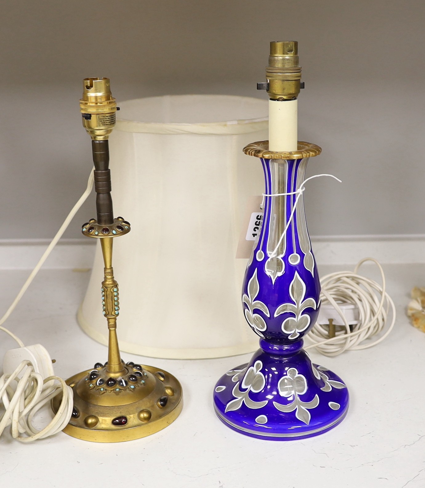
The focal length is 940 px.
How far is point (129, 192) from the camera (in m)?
1.101
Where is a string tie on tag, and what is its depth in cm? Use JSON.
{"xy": [294, 208], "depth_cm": 94.2}
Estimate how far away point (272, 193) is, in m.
0.946
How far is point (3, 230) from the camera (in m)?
1.458
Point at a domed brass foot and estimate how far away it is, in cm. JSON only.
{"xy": [122, 403], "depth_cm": 98.3}
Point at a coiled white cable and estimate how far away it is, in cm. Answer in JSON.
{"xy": [367, 308], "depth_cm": 113.2}
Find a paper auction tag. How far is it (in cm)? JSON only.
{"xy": [250, 227], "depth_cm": 99.9}
